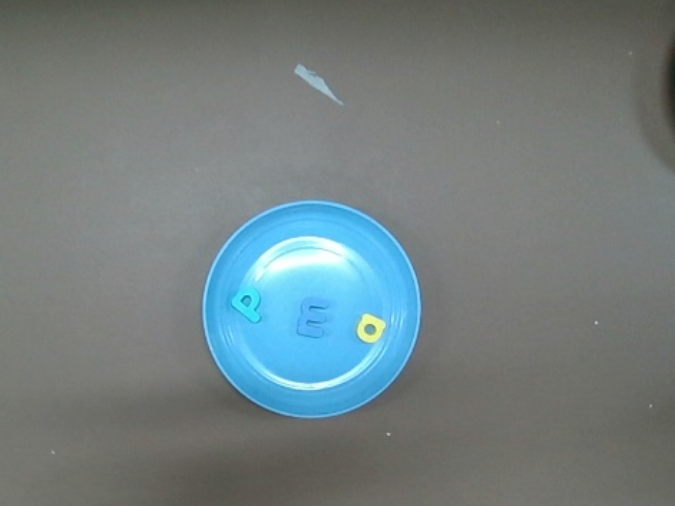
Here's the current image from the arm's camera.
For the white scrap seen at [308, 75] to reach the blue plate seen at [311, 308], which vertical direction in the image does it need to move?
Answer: down
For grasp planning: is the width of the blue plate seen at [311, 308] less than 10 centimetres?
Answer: no
